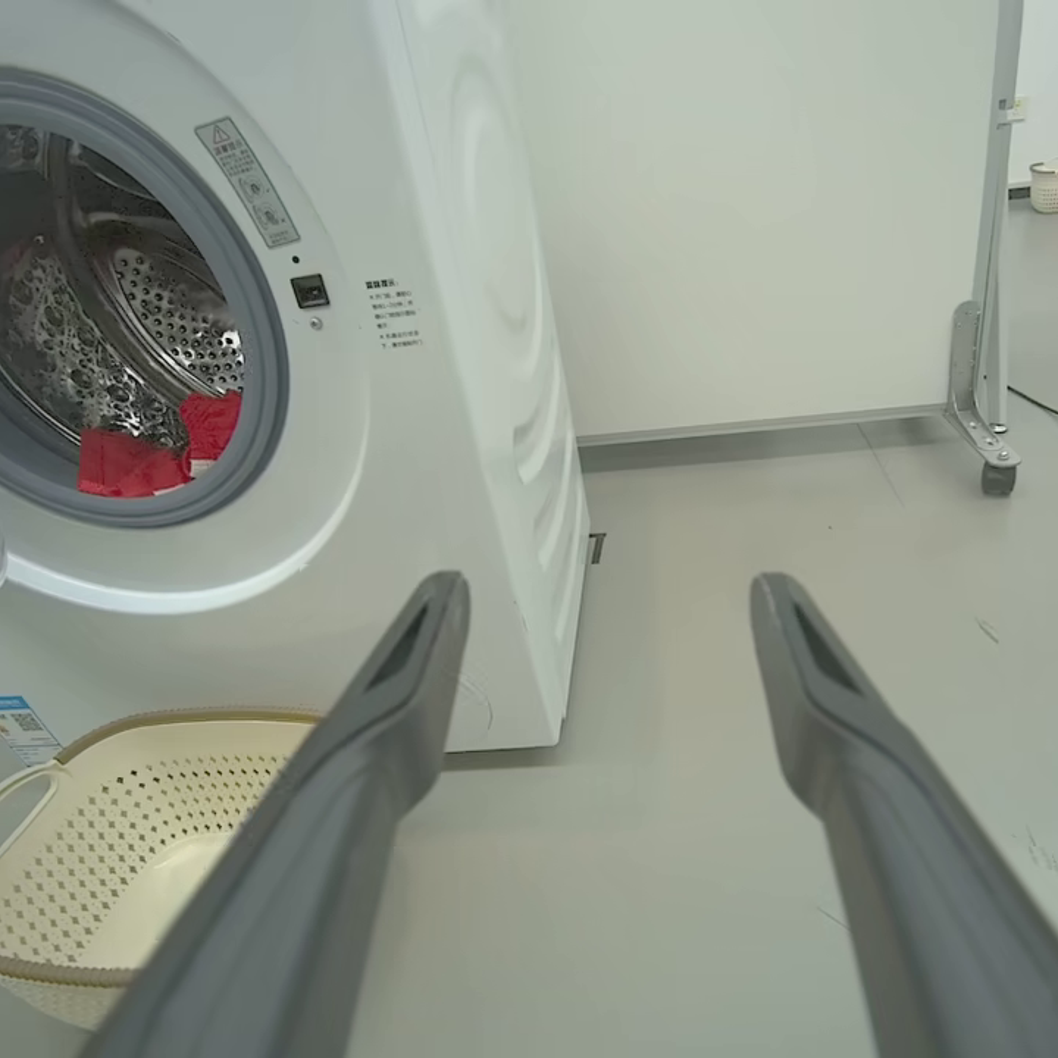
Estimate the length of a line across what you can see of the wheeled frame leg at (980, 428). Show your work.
Physical size: about 24.7 cm
Opposite edges: (952, 325), (998, 494)
Size in the image = sqrt((998 - 952)^2 + (494 - 325)^2) = 175 px
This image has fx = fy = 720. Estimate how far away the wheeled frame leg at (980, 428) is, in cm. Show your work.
Distance = focal length * physical size / size in the image = 720 * 24.7 / 175 = 101.6 cm
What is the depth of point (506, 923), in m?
0.556
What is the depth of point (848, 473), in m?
1.097
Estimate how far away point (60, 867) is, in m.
0.579
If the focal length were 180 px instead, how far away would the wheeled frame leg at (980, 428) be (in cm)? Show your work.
Distance = focal length * physical size / size in the image = 180 * 24.7 / 175 = 25.4 cm
